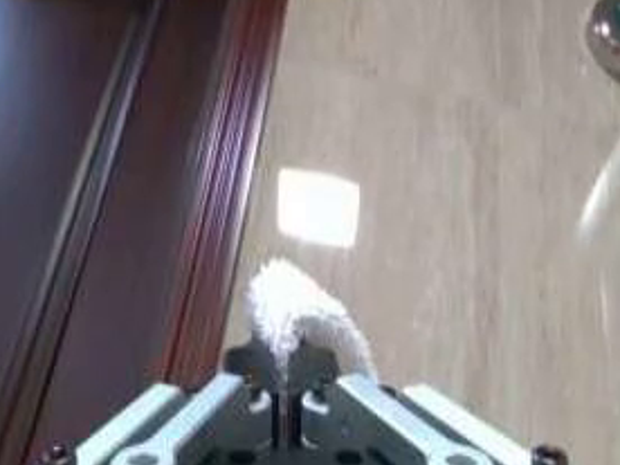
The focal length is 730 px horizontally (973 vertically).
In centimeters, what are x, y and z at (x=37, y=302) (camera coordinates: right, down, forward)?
(-30.0, 5.7, 78.0)

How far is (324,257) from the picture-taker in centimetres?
72.0

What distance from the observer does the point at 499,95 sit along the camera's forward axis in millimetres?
830

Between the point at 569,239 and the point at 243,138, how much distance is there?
0.335 meters

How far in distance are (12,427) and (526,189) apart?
0.553m

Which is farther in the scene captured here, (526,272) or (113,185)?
(113,185)

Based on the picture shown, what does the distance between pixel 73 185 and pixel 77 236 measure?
5.8cm

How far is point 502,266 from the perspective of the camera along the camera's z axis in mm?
734

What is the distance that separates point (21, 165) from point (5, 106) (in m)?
0.080

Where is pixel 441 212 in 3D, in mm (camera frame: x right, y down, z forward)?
(129, -18, 755)

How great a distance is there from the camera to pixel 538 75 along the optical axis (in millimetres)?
848

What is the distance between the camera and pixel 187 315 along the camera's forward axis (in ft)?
2.173

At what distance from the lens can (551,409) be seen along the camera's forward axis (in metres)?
0.675

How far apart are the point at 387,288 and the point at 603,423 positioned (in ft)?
0.664

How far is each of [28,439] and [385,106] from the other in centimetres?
45.3

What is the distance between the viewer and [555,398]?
2.229 feet

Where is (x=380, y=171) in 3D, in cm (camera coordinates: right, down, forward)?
(7.1, -4.9, 77.1)

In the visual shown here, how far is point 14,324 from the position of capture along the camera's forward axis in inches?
30.13

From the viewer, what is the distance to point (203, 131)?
0.758 meters
